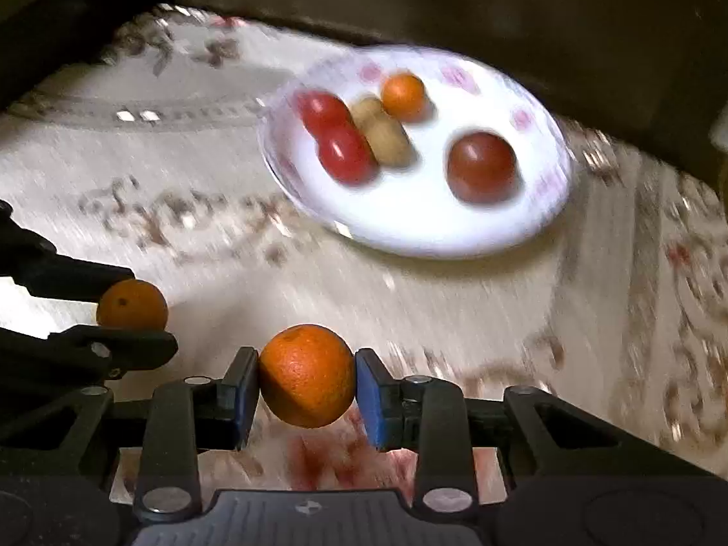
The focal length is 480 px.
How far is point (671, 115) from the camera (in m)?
0.262
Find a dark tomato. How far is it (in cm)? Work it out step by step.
Location: (345, 154)
Edge pixels: (331, 128), (359, 183)
Apparent size = sqrt((359 - 331)^2 + (183 - 128)^2) = 62 px
Real size: about 3.5 cm
Distance = focal length * real size / apparent size = 480 * 3.5 / 62 = 27.1 cm
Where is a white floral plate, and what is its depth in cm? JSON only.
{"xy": [406, 212], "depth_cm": 25.9}
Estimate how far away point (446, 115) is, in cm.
30.5
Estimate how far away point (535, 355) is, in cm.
20.7
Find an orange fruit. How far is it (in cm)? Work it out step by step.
Location: (306, 370)
Edge pixels: (306, 324), (306, 427)
Apparent size = 427 - 324 = 103 px
Real size: about 2.9 cm
Distance = focal length * real size / apparent size = 480 * 2.9 / 103 = 13.5 cm
